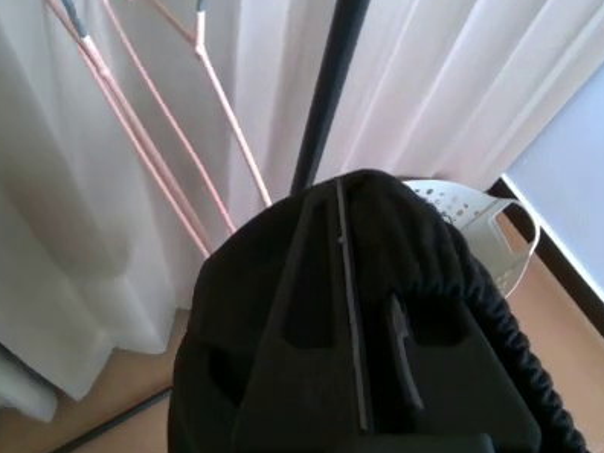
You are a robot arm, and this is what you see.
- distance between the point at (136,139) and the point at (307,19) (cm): 28.2
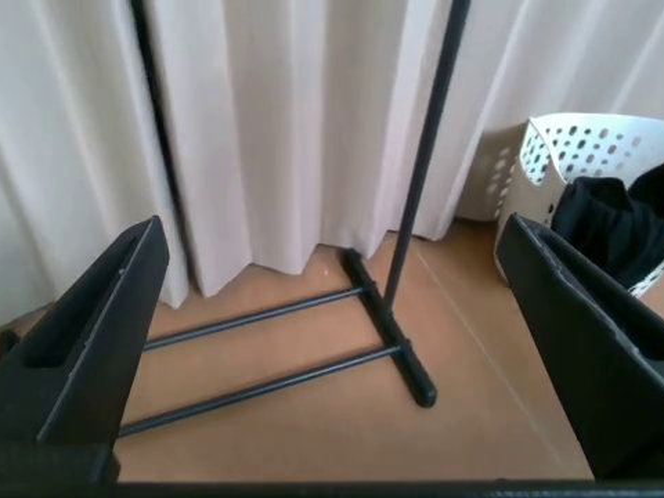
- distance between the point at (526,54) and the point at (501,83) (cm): 7.1
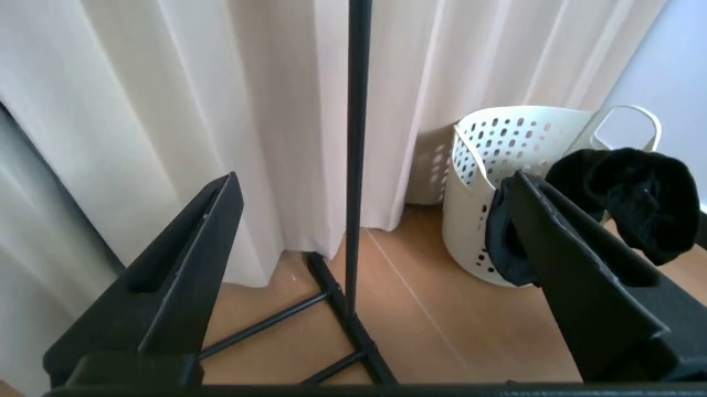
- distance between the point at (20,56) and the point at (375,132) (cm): 58.1
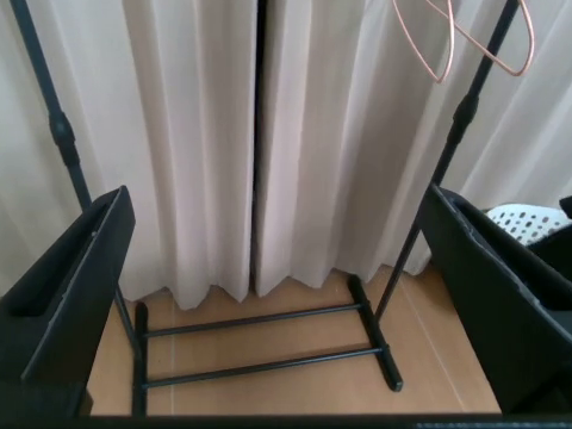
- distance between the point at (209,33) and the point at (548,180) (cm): 114.6
